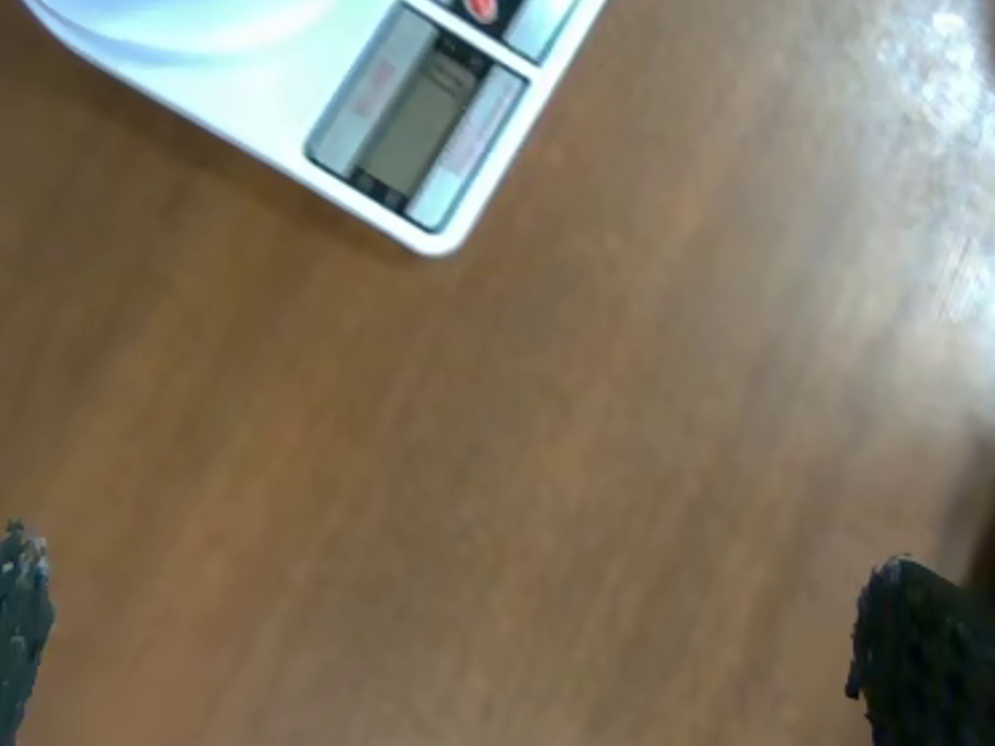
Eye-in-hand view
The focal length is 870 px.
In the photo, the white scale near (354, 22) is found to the left of the gripper.
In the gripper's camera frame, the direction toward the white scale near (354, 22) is up.
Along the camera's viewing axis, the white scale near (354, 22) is 30.6cm out.
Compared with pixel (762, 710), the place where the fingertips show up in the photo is higher.
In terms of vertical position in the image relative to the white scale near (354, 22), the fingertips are further down.
